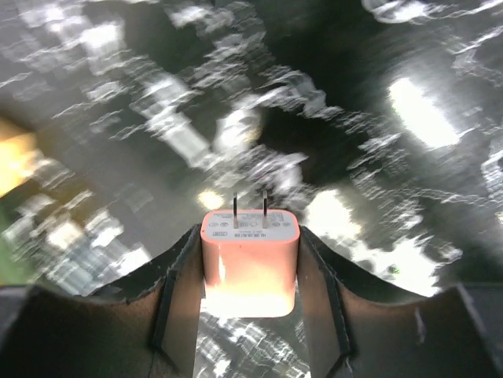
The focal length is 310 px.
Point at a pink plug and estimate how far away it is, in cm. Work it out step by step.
Pixel: (251, 259)
Opposite edges: (250, 210), (250, 316)
Apparent size = 316 - 210 = 106 px
Actual size ≈ 4.8 cm
Distance = focal length · actual size / apparent size = 310 · 4.8 / 106 = 14.0 cm
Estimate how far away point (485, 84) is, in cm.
12.1
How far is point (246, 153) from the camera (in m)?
0.167
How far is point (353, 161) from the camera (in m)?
0.152
